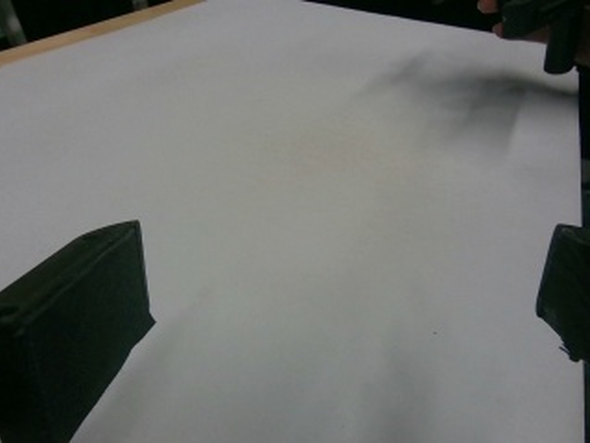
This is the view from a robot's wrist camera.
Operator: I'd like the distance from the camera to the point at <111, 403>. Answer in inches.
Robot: It's about 6.1 inches away.
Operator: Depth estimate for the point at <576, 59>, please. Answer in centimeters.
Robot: Maybe 37.1 centimeters.
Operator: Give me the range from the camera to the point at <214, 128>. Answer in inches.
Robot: 12.4 inches.
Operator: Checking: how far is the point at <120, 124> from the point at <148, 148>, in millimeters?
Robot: Close to 45 millimeters.
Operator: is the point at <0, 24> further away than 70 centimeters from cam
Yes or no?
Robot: Yes.
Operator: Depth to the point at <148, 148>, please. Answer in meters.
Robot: About 0.290 meters from the camera.
